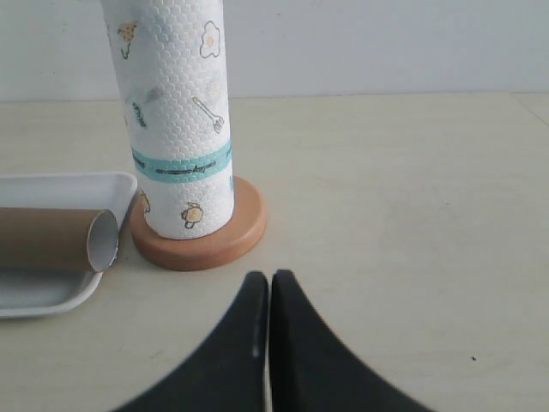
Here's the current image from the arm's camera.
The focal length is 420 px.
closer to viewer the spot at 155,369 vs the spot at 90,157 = spot at 155,369
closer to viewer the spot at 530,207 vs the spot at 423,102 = spot at 530,207
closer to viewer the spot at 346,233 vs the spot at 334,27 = spot at 346,233
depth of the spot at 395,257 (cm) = 37
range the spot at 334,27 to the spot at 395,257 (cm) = 37
